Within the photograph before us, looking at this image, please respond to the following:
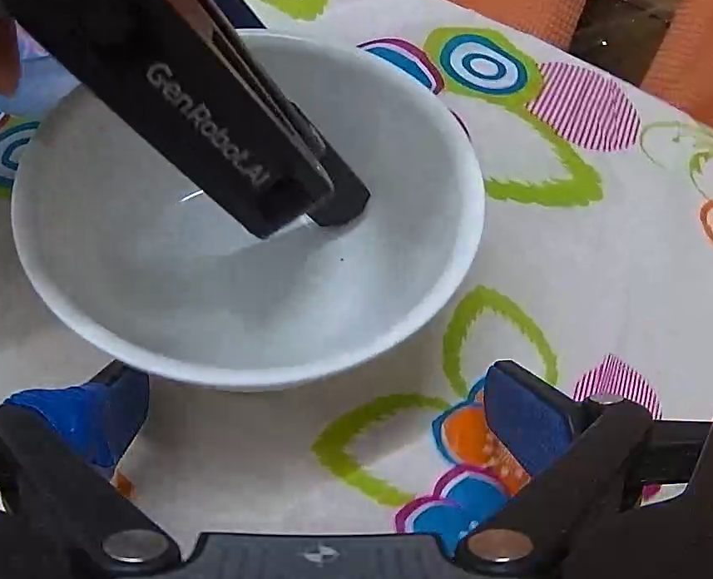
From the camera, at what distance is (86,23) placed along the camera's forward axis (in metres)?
0.08

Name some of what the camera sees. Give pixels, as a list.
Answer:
- white bowl (240,244)

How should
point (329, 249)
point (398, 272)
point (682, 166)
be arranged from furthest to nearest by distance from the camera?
point (682, 166) → point (329, 249) → point (398, 272)

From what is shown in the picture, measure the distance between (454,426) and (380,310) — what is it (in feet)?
0.13

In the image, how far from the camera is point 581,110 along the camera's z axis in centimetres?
25.6

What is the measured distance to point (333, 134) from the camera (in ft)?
0.61

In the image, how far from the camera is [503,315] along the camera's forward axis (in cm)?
19.3

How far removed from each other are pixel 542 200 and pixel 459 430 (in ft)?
0.32

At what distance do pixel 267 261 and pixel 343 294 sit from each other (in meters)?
0.03

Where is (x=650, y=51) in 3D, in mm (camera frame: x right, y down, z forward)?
(442, -338, 800)

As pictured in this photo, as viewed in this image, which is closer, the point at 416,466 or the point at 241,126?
the point at 241,126

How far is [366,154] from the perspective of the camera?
0.18 meters

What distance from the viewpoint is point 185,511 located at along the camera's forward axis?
0.488ft

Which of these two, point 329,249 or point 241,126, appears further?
point 329,249

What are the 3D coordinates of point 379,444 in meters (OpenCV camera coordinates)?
(0.007, 0.042, 0.166)

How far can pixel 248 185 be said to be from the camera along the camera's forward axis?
119 mm

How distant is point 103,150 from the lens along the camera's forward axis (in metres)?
0.17

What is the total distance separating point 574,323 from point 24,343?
171 mm
